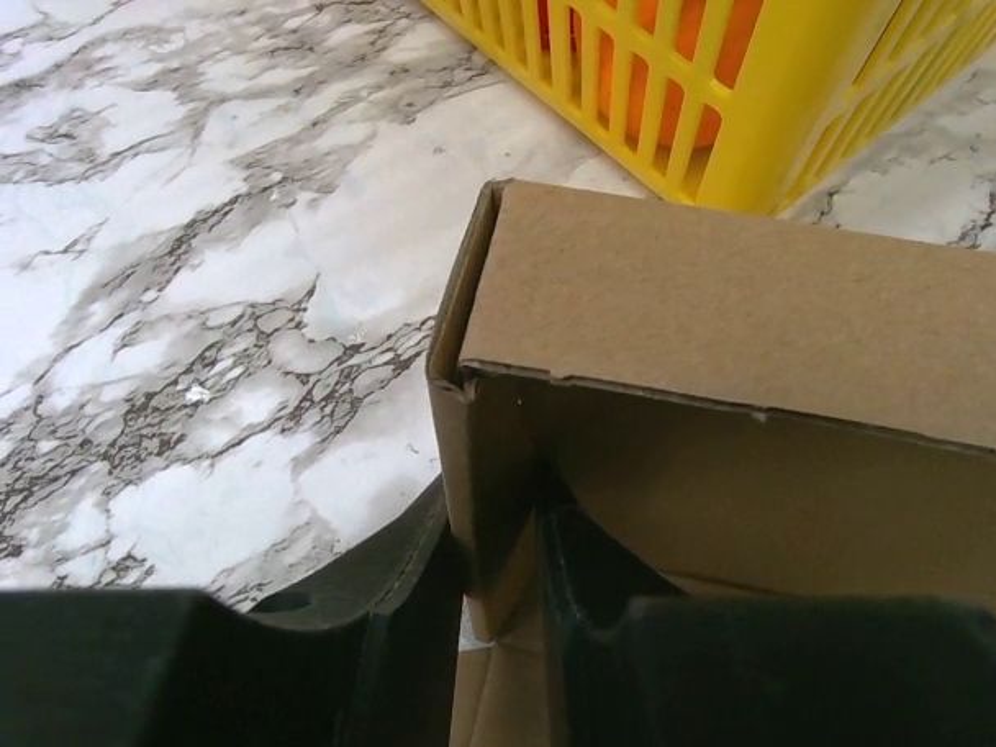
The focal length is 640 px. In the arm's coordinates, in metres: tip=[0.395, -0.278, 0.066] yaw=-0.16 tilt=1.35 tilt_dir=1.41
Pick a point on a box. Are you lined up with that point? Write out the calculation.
Box: pixel (788, 408)
Going straight down, the gripper lands at: (501, 481)
Offset right in the image ≈ 0.035 m
Offset up in the image ≈ -0.023 m (as if seen from straight overhead; perspective puts the point's pixel above the landing spot)
Image right, in the arm's axes = (cos(yaw), sin(yaw)) = (cos(-0.16), sin(-0.16)) = (0.987, -0.159)
Image up, in the arm's axes = (-sin(yaw), cos(yaw)) = (0.159, 0.987)
Move = offset right × image right + offset up × image up = 0.035 × (0.987, -0.159) + (-0.023) × (0.159, 0.987) = (0.031, -0.028) m
Goal = tip + move = (0.395, -0.278) + (0.031, -0.028) = (0.426, -0.306) m
Length of the move = √(0.031² + (-0.028)²) = 0.042 m
Lined up (within 0.02 m)? 0.042 ≥ 0.02, so no
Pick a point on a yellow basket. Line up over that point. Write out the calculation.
Yellow basket: pixel (831, 72)
Going straight down, the gripper lands at: (501, 481)
Offset right in the image ≈ 0.080 m
Offset up in the image ≈ 0.085 m
Image right, in the arm's axes = (cos(yaw), sin(yaw)) = (cos(-0.16), sin(-0.16)) = (0.987, -0.159)
Image up, in the arm's axes = (-sin(yaw), cos(yaw)) = (0.159, 0.987)
Move = offset right × image right + offset up × image up = 0.080 × (0.987, -0.159) + 0.085 × (0.159, 0.987) = (0.092, 0.071) m
Goal = tip + move = (0.395, -0.278) + (0.092, 0.071) = (0.487, -0.207) m
Length of the move = √(0.092² + 0.071²) = 0.116 m
Lined up already (within 0.02 m)? 0.116 ≥ 0.02, so no
